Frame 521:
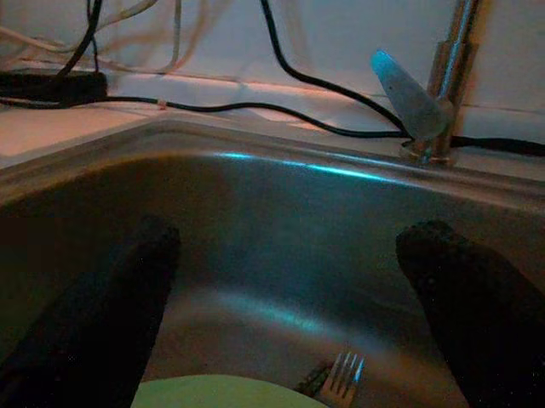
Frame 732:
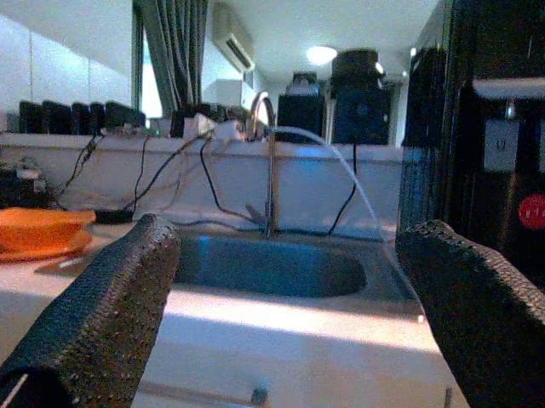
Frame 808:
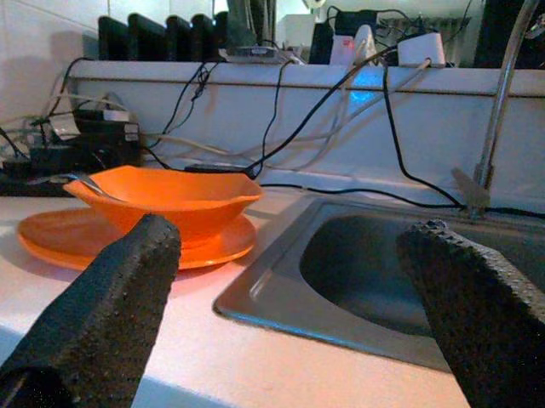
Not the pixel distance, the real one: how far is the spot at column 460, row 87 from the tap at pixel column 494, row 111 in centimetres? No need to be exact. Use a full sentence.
distance from the spot at column 460, row 87 to the tap at pixel column 494, row 111 is roughly 6 centimeters

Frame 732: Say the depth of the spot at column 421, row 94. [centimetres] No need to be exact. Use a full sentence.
The z-distance from the camera to the spot at column 421, row 94 is 59 centimeters.

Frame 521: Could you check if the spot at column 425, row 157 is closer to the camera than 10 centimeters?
Nope

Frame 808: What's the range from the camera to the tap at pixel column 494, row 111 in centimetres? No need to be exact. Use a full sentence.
The camera is separated from the tap at pixel column 494, row 111 by 52 centimeters.

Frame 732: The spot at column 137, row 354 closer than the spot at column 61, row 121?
Yep

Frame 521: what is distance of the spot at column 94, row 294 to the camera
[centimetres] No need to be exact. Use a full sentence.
Looking through the camera, the spot at column 94, row 294 is about 7 centimeters away.

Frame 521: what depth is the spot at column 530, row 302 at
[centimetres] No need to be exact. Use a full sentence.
By my estimate, the spot at column 530, row 302 is 6 centimeters from the camera.

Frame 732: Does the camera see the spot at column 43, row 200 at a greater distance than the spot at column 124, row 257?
Yep

